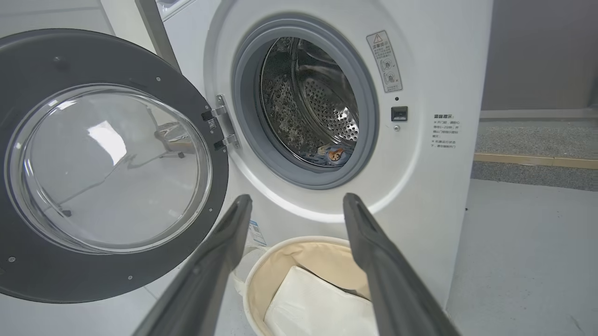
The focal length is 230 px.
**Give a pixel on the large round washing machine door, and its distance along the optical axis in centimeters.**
(117, 280), 44.1 cm

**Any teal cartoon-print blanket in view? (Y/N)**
N

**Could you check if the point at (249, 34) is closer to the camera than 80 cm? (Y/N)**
Y

